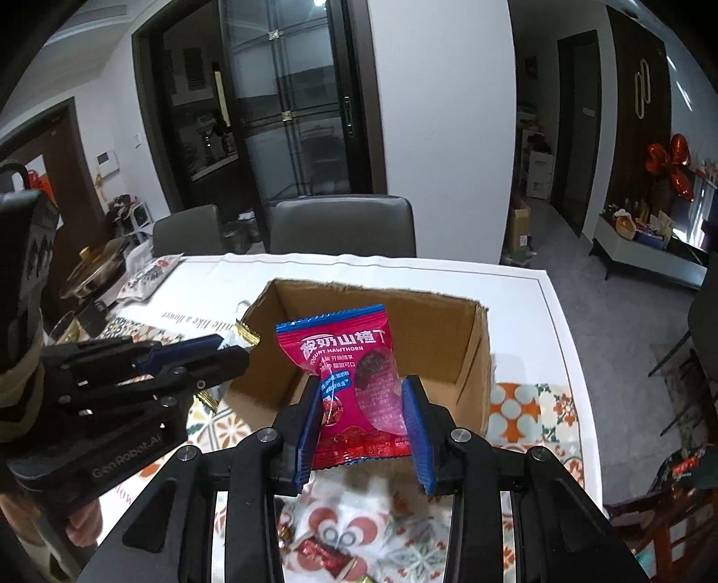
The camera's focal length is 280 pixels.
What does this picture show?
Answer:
A black gripper with blue pads is holding a pink snack packet in front of an open cardboard box on a dining table, with another gripper at the left.
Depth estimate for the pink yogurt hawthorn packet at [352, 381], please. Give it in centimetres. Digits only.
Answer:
11.7
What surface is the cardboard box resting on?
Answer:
It is on a table covered with a white cloth that has a colourful pattern.
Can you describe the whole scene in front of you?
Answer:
Your gripper is holding a pink packet with white lettering and a blue top edge, with an open cardboard box behind it on a table with a patterned cover. Another black gripper reaches in from the left, and a few other wrapped items lie on the table. Dark chairs, a glass-panelled sliding door and a hallway are visible in the background.
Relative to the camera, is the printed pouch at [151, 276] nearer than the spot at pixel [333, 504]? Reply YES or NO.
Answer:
NO
